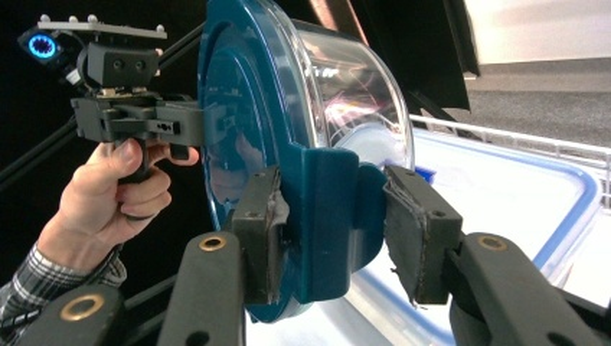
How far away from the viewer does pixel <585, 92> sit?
140.0 centimeters.
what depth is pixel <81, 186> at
24.2 centimeters.
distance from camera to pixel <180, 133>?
21.7 centimeters.
